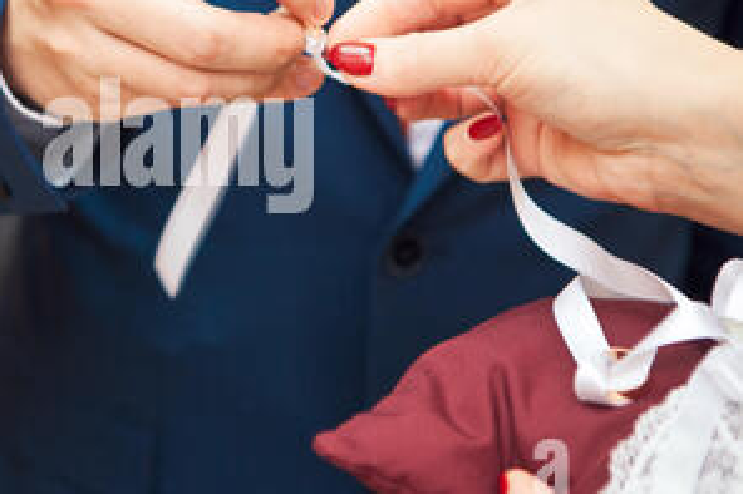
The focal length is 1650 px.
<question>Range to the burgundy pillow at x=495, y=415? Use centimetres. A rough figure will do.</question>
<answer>49 cm</answer>
